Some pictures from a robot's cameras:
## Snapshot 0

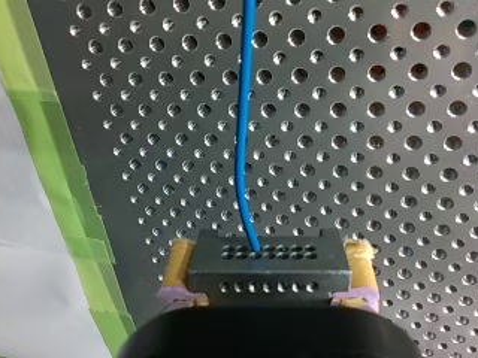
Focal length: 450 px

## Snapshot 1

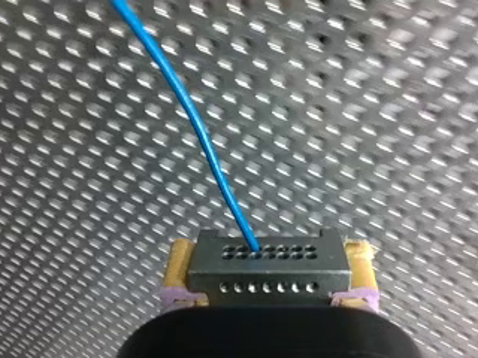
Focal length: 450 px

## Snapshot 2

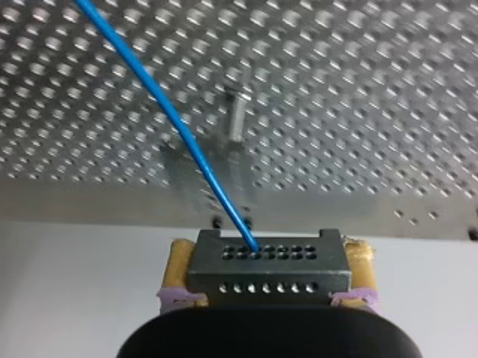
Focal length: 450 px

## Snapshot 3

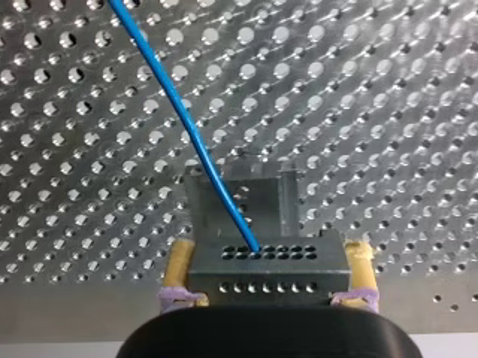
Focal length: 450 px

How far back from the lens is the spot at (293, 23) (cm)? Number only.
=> 26.2
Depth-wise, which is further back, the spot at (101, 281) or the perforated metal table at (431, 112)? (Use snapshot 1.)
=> spot at (101, 281)
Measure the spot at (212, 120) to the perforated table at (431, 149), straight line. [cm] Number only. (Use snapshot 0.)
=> 12.8
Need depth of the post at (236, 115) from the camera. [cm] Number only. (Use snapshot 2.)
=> 33.4
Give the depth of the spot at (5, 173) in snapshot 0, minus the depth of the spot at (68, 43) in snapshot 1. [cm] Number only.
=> 9.8
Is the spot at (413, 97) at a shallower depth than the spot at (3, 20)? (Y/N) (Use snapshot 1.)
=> Y
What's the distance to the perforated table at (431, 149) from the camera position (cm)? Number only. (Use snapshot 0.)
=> 24.5
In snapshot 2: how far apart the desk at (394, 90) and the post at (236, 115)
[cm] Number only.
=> 11.6
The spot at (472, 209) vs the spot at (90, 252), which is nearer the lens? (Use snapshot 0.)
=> spot at (472, 209)
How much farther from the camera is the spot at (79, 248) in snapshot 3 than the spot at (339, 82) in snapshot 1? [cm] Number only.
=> 10.2
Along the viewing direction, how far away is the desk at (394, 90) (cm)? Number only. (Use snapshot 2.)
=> 32.0
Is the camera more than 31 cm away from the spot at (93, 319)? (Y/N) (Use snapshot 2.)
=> Y
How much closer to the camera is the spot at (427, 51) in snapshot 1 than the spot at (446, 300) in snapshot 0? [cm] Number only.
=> 8.2
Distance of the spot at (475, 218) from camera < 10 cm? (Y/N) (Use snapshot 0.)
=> N
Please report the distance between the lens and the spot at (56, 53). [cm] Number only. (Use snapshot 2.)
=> 33.0
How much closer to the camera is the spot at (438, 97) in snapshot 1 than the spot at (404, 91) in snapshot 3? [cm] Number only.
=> 4.7
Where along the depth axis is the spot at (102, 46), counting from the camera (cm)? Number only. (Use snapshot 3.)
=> 27.2
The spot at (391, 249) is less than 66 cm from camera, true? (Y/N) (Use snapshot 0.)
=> Y
